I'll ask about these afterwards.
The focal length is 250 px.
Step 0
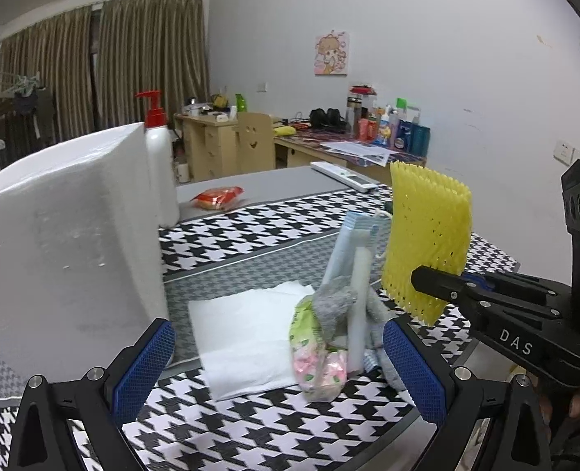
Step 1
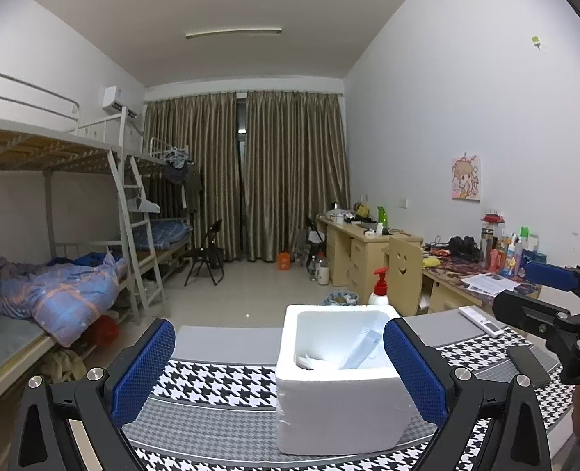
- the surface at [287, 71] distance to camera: 3512 mm
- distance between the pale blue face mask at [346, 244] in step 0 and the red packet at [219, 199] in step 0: 248 mm
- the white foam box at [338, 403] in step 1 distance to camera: 225 mm
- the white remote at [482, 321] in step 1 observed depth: 536 mm
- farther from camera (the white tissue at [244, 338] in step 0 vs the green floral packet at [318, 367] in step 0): The white tissue
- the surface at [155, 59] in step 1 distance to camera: 2578 mm
